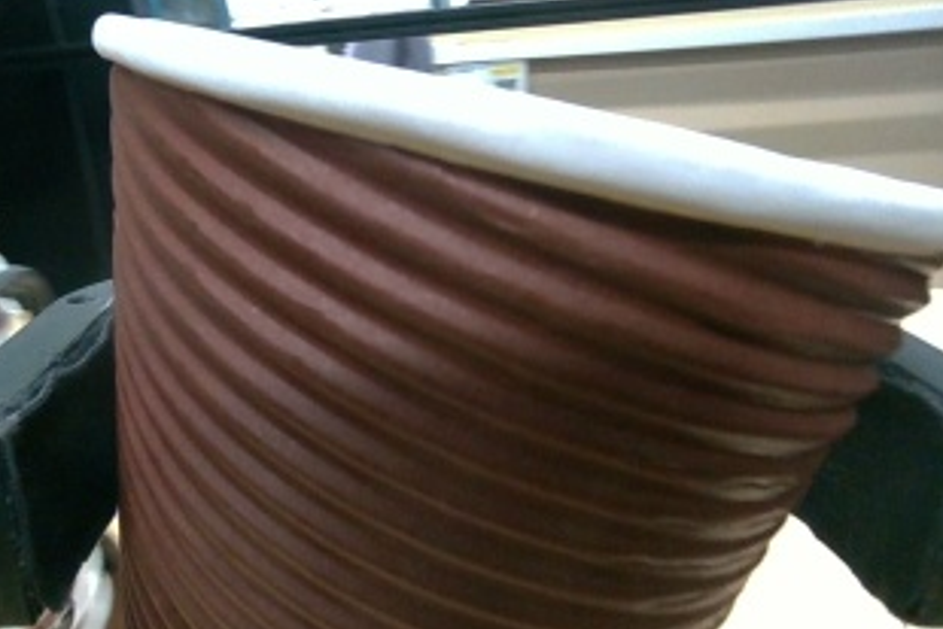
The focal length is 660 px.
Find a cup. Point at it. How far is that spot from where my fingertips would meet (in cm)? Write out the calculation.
Where the fingertips would meet: at (437, 308), depth ≈ 11.2 cm
Cup: at (503, 363), depth ≈ 5.1 cm
Ahead = object depth - fingertip depth = 5.1 - 11.2 = -6.1 cm
Right of the fingertips ≈ 0.0 cm
Down from the fingertips ≈ 0.1 cm
Distance = sqrt(ahead^2 + right^2 + down^2) = sqrt((-6.1)^2 + 0.0^2 + 0.1^2) = 6.1 cm
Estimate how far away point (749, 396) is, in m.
0.054
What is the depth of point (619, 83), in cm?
141.1
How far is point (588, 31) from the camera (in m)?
1.377
